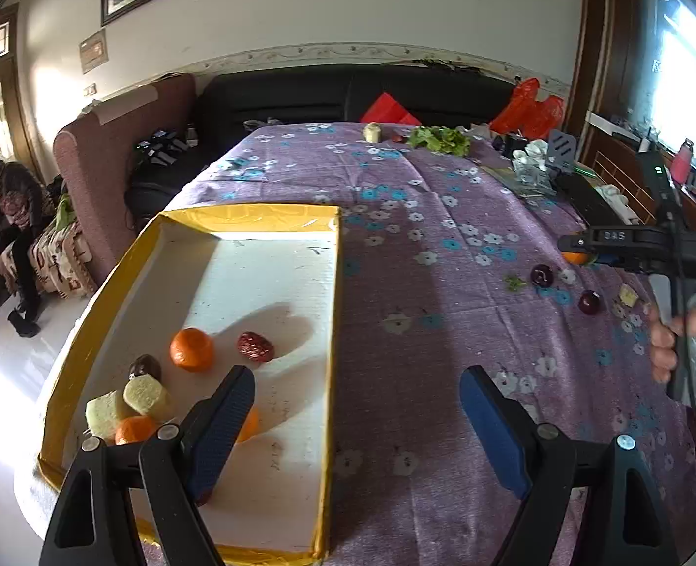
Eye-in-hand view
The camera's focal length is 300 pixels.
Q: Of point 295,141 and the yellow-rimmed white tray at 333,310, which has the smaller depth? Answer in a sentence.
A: Of point 295,141 and the yellow-rimmed white tray at 333,310, nearest the camera position is the yellow-rimmed white tray at 333,310.
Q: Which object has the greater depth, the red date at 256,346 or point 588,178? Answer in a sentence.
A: Of the red date at 256,346 and point 588,178, the one farther from the camera is point 588,178.
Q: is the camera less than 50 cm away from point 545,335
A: Yep.
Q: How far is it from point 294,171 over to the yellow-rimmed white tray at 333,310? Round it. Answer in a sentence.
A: The real-world distance between point 294,171 and the yellow-rimmed white tray at 333,310 is approximately 34 cm.
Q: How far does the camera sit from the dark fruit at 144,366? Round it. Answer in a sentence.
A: The dark fruit at 144,366 sits 19 cm from the camera.
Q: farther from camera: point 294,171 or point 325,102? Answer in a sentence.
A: Of point 294,171 and point 325,102, the one with the larger depth is point 325,102.
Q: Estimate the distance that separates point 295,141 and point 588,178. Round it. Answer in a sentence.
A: Going straight from point 295,141 to point 588,178 covers 62 cm.
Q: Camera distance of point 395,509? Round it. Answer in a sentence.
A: The camera is separated from point 395,509 by 15 cm.
